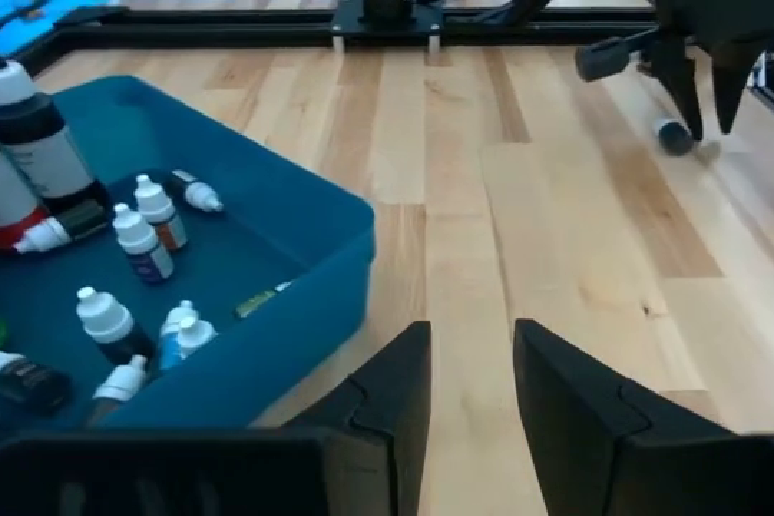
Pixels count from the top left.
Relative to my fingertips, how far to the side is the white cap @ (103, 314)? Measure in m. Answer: 0.157 m to the left, approximately.
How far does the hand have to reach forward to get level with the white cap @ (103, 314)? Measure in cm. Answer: About 8.8 cm, forward only.
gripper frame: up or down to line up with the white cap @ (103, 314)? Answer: It's down in the gripper's frame.
